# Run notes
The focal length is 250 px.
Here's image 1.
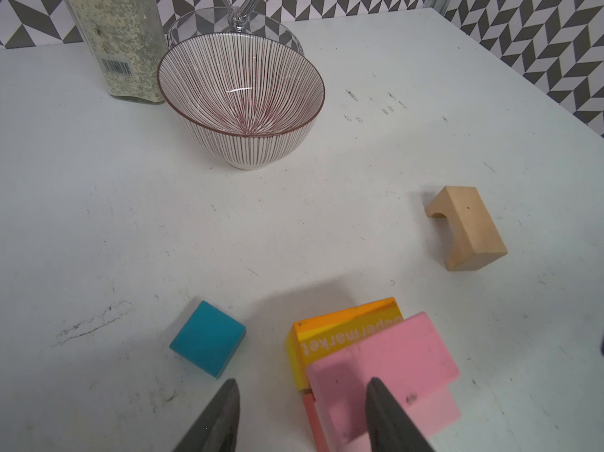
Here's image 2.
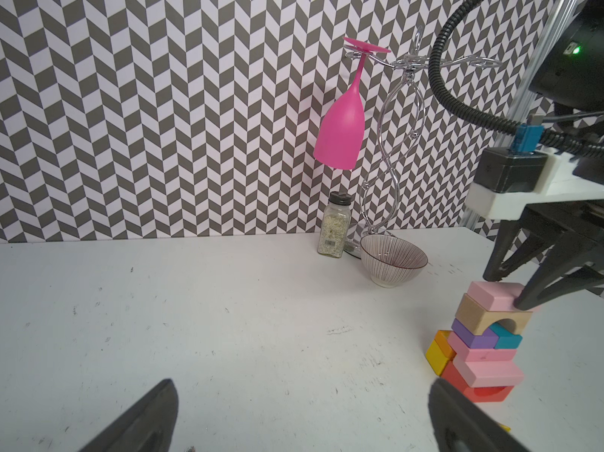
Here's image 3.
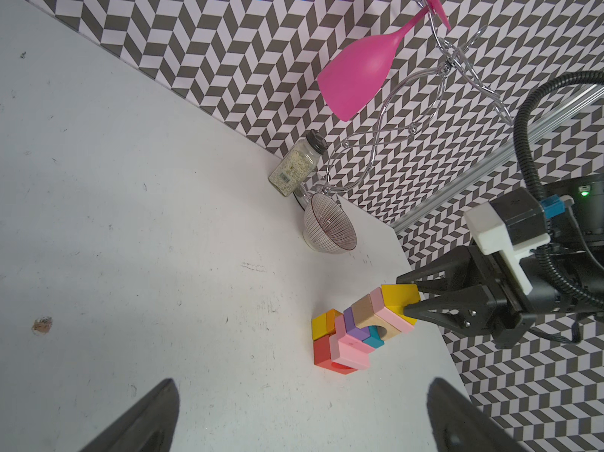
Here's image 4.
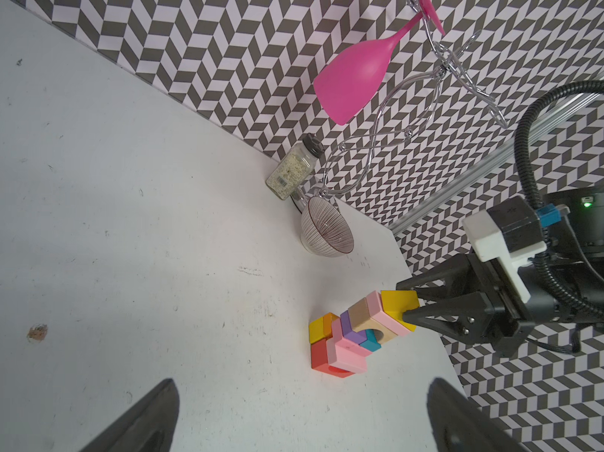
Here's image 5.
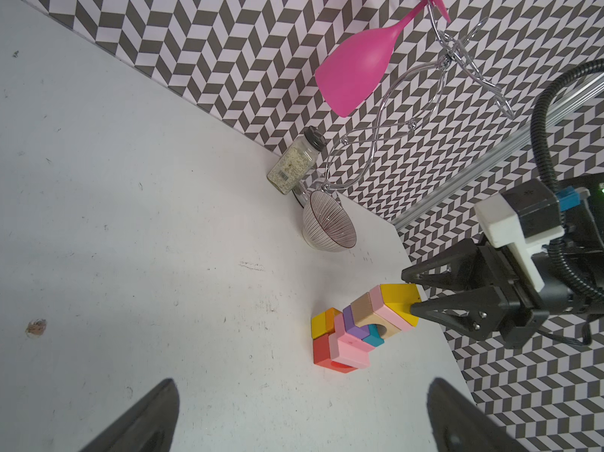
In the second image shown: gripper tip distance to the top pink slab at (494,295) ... 0.245 meters
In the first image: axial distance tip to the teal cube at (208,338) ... 0.044 meters
